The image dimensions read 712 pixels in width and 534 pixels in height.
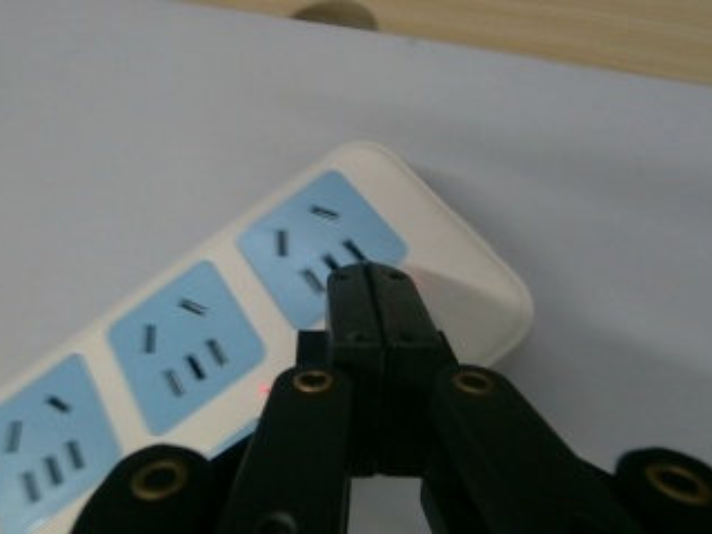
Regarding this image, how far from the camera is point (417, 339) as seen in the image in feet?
0.249

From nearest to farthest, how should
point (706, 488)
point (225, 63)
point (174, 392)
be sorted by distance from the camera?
point (706, 488)
point (174, 392)
point (225, 63)

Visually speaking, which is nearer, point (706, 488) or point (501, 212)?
point (706, 488)

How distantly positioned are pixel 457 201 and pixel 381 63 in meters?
0.065

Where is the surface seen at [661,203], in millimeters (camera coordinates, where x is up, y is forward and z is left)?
(18, 144, -86)

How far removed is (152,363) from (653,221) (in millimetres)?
141

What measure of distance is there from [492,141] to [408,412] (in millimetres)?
111

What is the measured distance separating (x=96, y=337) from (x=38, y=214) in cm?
8.9

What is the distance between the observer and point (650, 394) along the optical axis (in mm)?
125

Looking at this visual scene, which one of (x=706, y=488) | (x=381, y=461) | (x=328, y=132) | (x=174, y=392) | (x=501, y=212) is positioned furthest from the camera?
(x=328, y=132)

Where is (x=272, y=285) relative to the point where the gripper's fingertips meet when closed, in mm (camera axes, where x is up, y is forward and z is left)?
(2, 7, 20)

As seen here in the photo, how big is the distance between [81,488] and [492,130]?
15.5cm

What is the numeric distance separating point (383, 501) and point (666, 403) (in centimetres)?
7.3

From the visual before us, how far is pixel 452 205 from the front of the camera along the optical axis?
0.503 ft

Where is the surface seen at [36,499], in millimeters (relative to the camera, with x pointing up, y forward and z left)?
(-55, 107, 75)

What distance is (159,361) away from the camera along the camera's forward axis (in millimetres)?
116

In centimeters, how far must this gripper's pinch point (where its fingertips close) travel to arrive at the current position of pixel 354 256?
1.1

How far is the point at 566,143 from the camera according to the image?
156mm

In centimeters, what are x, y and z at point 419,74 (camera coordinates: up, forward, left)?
(6.9, 17.6, -2.2)

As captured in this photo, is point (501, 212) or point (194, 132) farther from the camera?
point (194, 132)

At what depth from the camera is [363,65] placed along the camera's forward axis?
18.2cm

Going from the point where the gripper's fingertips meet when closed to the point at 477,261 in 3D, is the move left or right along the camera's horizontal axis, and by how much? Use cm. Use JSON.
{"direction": "right", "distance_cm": 2.9}

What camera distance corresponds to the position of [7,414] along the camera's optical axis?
0.117 meters

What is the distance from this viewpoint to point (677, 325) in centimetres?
13.0

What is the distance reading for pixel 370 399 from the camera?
7.5 centimetres

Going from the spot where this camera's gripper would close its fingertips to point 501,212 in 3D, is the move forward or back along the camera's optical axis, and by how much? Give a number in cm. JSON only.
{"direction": "forward", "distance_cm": 3.8}
